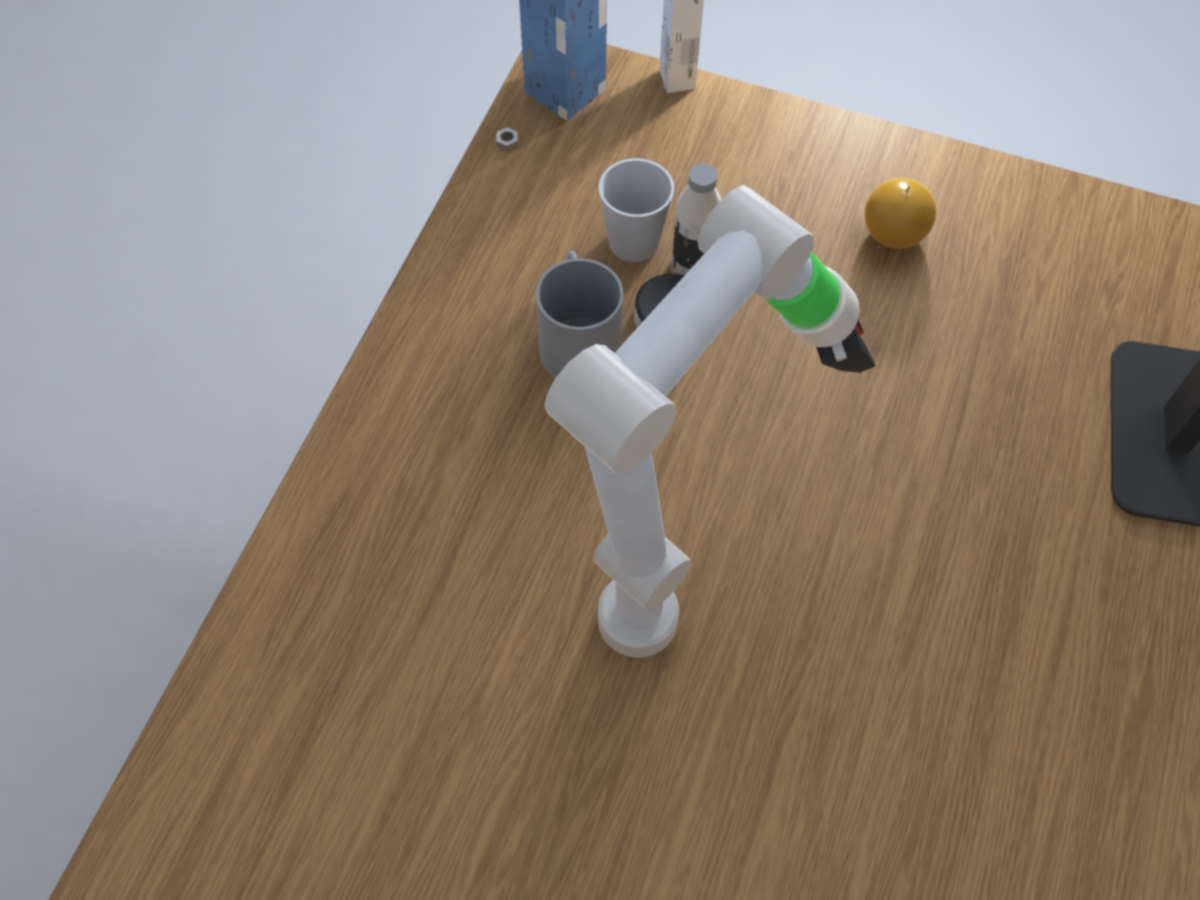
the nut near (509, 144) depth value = 1.58 m.
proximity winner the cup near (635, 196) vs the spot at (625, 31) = The cup near (635, 196).
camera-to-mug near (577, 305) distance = 1.45 m.
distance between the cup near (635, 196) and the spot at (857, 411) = 0.36 m.
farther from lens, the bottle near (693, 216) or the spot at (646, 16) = The spot at (646, 16).
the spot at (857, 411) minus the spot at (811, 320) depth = 0.33 m.
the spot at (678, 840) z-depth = 1.19 m.
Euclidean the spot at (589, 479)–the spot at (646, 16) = 1.53 m.
